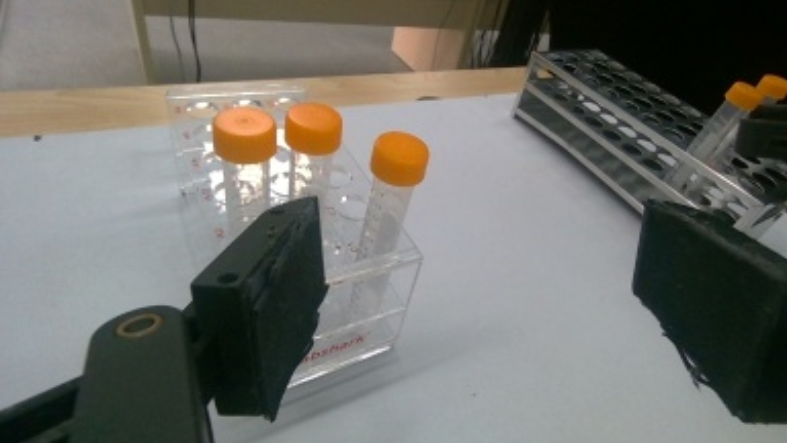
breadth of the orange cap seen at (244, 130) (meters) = 0.019
